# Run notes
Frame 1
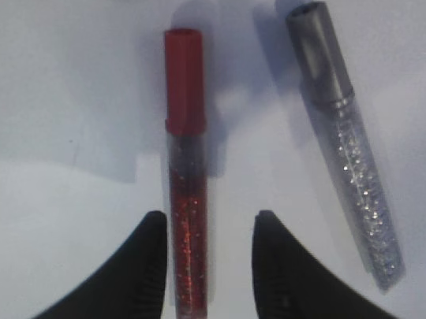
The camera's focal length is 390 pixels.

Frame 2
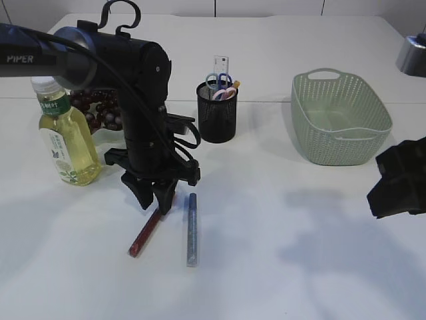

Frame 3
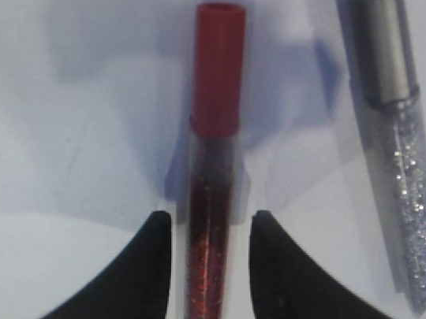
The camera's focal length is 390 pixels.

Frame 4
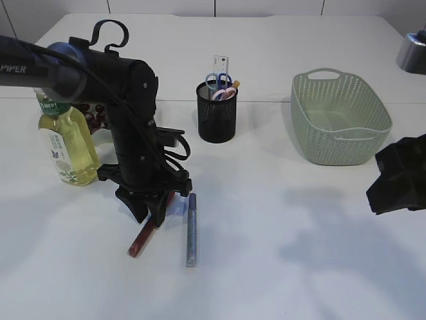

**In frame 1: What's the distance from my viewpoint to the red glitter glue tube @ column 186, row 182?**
About 0.138 m from the camera.

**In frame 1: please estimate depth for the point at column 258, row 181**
0.153 m, roughly.

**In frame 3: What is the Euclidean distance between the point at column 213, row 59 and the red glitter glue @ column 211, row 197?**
~0.041 m

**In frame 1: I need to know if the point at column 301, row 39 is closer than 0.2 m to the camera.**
yes

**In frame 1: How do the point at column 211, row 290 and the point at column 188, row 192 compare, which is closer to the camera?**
The closer one is the point at column 188, row 192.

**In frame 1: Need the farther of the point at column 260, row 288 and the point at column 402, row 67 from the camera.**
The point at column 402, row 67 is deeper.

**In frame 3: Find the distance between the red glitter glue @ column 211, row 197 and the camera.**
I'd say 0.114 m.

